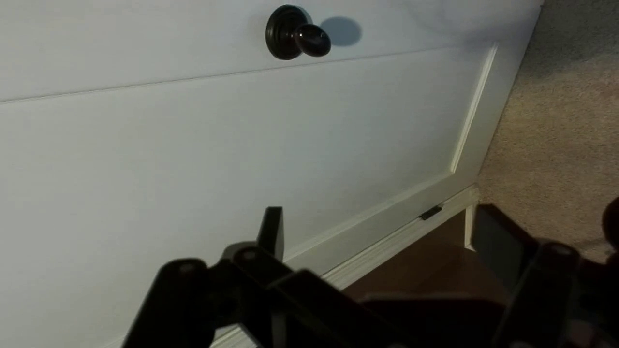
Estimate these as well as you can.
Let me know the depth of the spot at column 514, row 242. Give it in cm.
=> 12.7 centimeters
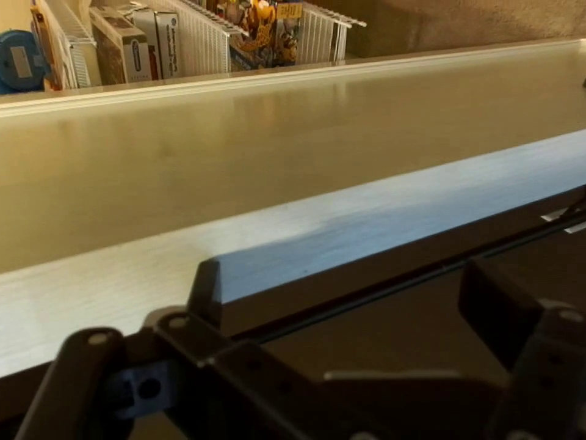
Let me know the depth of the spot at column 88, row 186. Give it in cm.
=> 18.9 centimeters
